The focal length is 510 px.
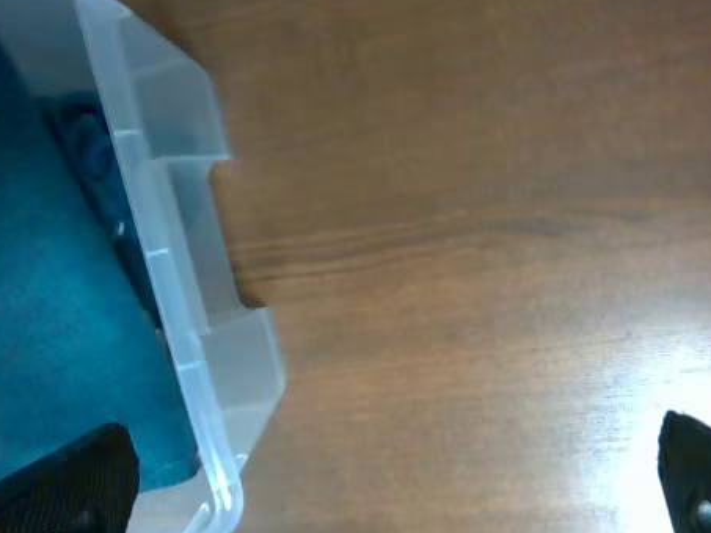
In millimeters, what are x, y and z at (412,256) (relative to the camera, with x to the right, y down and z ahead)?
(38, -7, 335)

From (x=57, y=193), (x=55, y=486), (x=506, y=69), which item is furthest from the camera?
(x=506, y=69)

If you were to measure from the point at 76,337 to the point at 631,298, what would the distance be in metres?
0.312

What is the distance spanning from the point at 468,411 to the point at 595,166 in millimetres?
179

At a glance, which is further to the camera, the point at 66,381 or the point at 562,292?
the point at 562,292

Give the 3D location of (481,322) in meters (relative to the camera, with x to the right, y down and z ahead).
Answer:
(0.083, 0.037, 0.333)

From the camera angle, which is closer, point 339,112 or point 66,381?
point 66,381

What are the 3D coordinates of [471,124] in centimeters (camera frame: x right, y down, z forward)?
(7.3, -8.9, 31.7)

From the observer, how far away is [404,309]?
1.119 feet

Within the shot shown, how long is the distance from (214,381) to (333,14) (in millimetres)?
236

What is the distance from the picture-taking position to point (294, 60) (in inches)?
13.05

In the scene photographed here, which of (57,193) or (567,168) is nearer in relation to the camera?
(57,193)

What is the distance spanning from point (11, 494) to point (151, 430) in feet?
0.629

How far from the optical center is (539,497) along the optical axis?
13.47 inches

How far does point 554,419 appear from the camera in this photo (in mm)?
333

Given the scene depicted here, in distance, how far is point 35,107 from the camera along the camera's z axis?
0.234m

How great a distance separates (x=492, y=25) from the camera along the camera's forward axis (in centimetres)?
30.6

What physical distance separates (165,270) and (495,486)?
0.265m

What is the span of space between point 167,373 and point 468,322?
7.34 inches

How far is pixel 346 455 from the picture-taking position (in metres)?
0.363

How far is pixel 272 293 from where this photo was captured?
356 mm

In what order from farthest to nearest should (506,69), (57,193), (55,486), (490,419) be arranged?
(490,419) > (506,69) > (57,193) > (55,486)

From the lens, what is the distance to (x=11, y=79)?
0.742 feet
